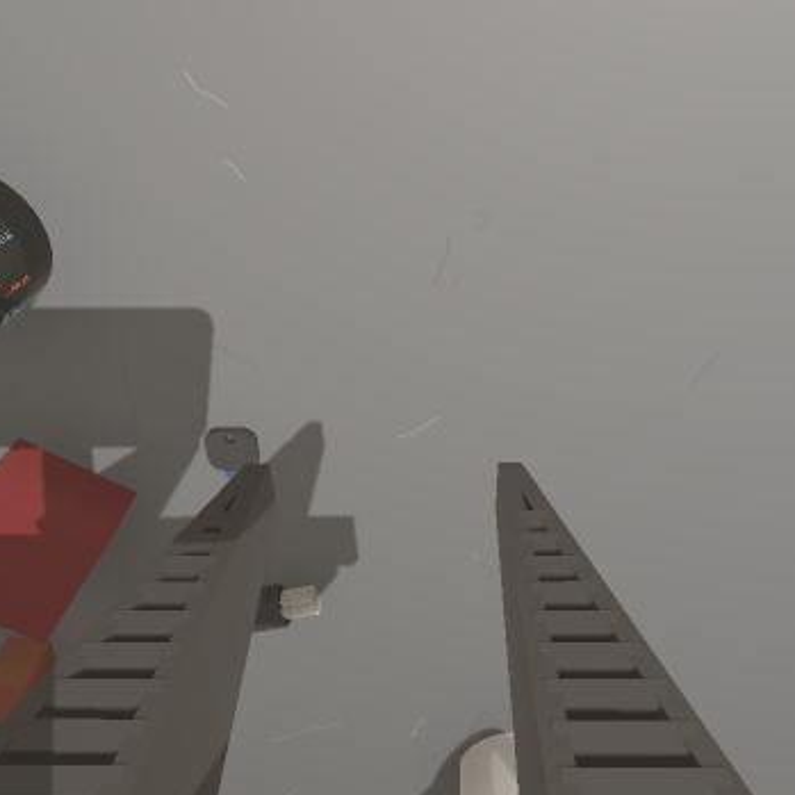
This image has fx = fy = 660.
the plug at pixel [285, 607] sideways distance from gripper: Left: 5.7 centimetres
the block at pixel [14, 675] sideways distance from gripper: Left: 18.5 centimetres
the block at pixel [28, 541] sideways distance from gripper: Left: 14.2 centimetres
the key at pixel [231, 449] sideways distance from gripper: Left: 7.0 centimetres
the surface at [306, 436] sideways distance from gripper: Left: 4.1 centimetres
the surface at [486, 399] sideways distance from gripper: Right: 2.8 centimetres
